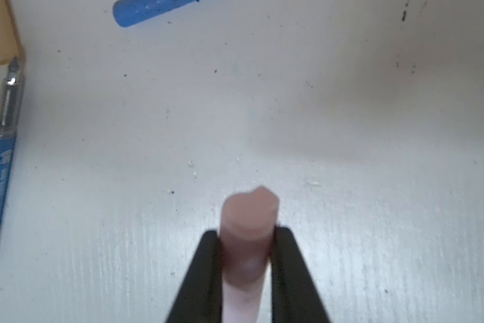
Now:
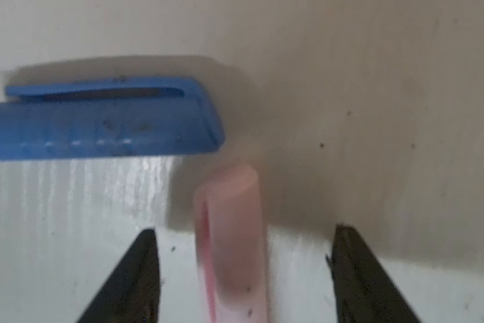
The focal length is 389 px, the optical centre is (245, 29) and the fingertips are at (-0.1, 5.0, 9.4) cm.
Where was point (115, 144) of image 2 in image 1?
out of view
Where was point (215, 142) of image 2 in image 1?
out of view
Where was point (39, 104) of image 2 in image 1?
out of view
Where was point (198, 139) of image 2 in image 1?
out of view
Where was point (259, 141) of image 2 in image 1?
out of view
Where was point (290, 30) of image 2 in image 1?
out of view
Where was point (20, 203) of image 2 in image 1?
[137, 63]
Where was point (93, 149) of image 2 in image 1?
[167, 3]
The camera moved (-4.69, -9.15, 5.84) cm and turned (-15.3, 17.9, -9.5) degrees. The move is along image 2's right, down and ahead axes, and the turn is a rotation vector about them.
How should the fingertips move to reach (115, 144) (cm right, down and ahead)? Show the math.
In image 1: out of view, so can't triangulate
Depth ≈ 8.9 cm
Right of the camera = (x − centre x) × depth ÷ focal length = (115 − 245) × 8.9 ÷ 389 = -3.0 cm
Down from the camera = (y − centre y) × depth ÷ focal length = (144 − 29) × 8.9 ÷ 389 = 2.6 cm
Offset = (right, down, depth) − fingertips = (-3.0, 2.6, 8.9) − (-0.1, 5.0, 9.4) = (-2.9, -2.4, -0.5) cm
Between the fingers? no
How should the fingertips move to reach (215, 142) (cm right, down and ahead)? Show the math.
In image 1: out of view, so can't triangulate
Depth ≈ 8.8 cm
Right of the camera ≈ -0.7 cm
Down from the camera ≈ 2.4 cm
Offset = (right, down, depth) − fingertips = (-0.7, 2.4, 8.8) − (-0.1, 5.0, 9.4) = (-0.6, -2.6, -0.6) cm
Between the fingers? no
